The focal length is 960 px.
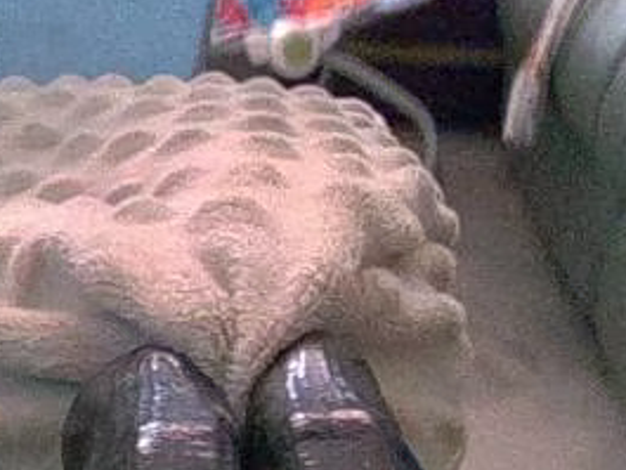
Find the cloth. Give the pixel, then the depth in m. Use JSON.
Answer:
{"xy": [204, 263], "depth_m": 0.103}

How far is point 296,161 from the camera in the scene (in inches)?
6.40

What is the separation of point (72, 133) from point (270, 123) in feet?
0.152

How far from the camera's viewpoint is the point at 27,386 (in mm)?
105

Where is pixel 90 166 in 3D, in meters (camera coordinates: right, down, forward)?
(-0.044, -0.013, 0.188)

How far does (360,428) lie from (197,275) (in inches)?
1.23

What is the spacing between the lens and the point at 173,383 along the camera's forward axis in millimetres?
79

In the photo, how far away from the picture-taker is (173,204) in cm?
13.9

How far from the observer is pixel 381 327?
0.389ft

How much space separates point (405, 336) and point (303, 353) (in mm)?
42

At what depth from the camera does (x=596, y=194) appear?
1.021m

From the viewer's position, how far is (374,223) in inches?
5.17

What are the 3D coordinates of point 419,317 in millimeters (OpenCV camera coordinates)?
(14, 11, 130)

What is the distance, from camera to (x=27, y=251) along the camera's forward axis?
4.38 inches

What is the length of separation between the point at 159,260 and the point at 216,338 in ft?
0.050
